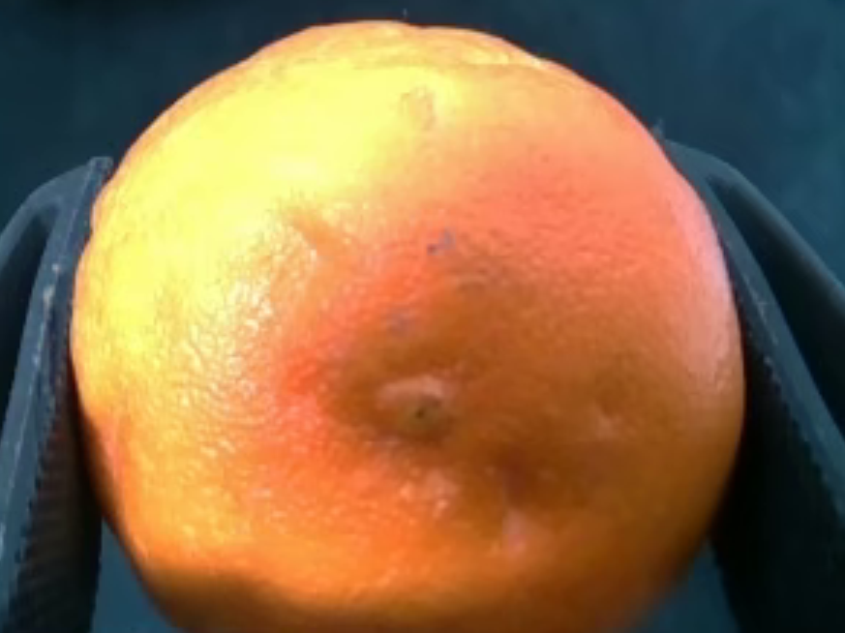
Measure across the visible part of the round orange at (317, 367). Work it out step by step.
Actual size: about 6.0 cm
Edges: (76, 367), (741, 367)
Size in pixels = 741 - 76 = 665 px
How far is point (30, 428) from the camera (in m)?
0.083
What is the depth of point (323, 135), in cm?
8.0
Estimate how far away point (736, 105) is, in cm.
21.5
